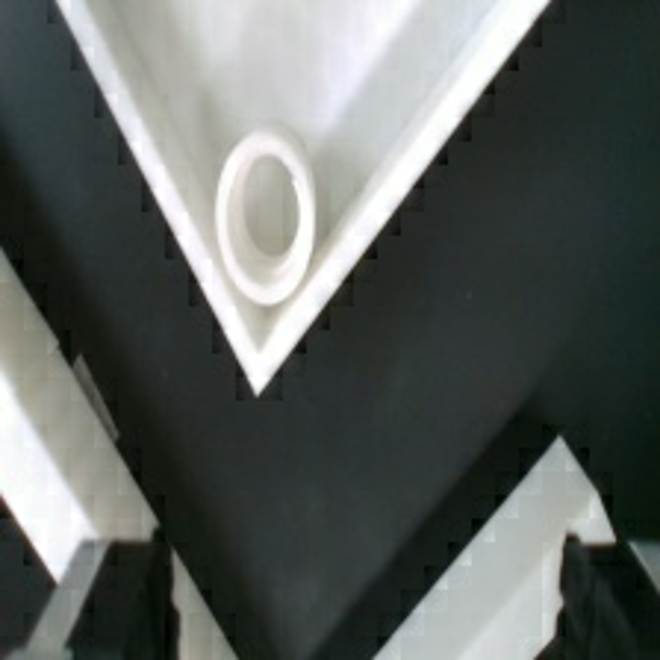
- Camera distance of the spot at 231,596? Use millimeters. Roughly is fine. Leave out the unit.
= 208
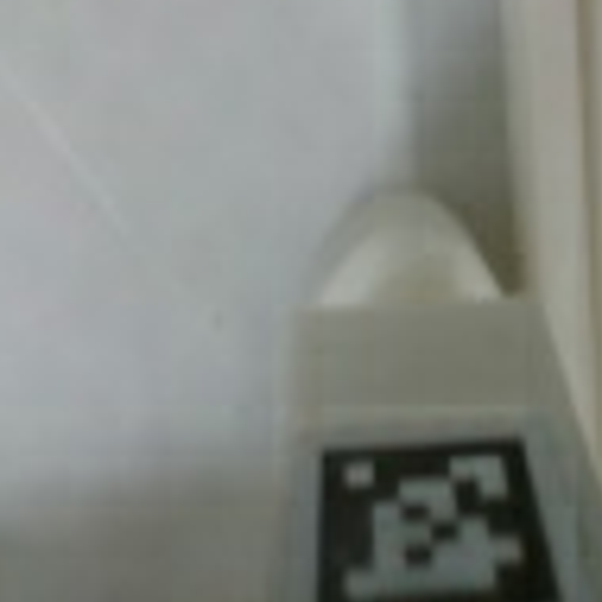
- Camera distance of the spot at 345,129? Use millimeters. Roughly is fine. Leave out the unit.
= 155
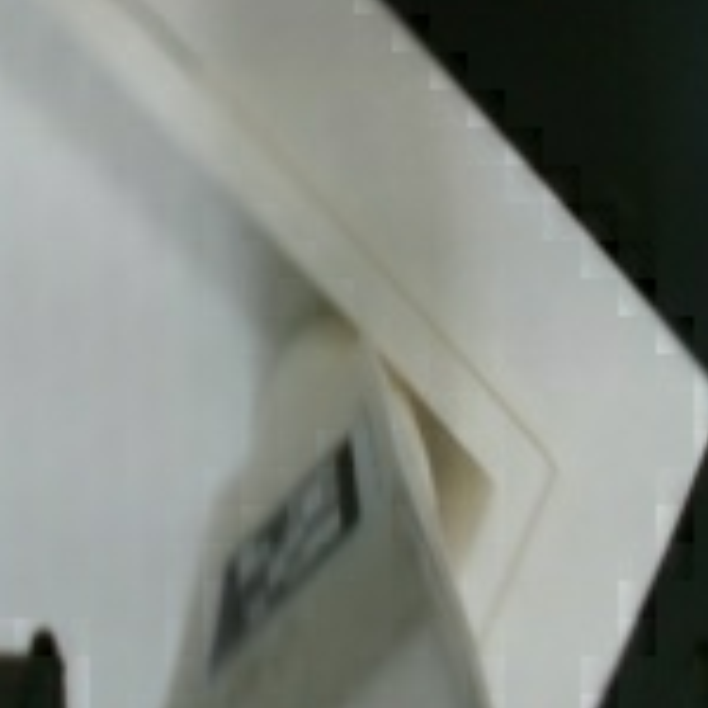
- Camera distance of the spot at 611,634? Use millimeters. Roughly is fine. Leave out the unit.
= 128
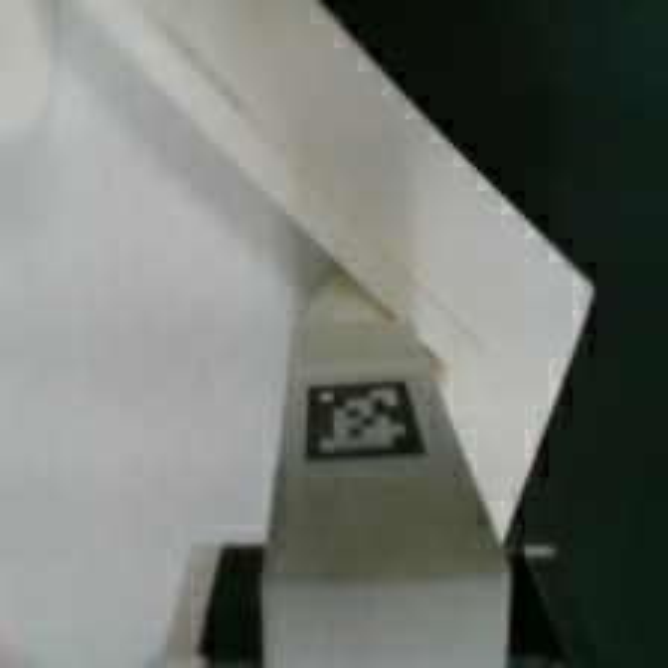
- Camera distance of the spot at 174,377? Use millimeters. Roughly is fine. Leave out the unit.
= 148
